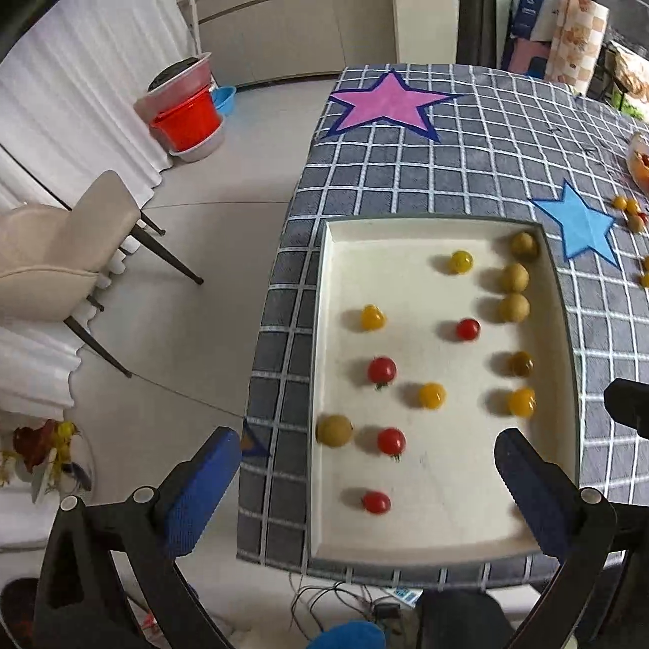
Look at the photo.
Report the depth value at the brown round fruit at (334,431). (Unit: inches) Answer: 8.8
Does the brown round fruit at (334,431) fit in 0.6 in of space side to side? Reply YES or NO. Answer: NO
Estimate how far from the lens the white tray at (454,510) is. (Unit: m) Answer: 0.215
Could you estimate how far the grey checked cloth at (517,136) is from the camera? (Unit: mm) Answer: 331
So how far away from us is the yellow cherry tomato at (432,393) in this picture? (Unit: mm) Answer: 230
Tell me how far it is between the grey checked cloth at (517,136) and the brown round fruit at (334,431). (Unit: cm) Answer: 44.7
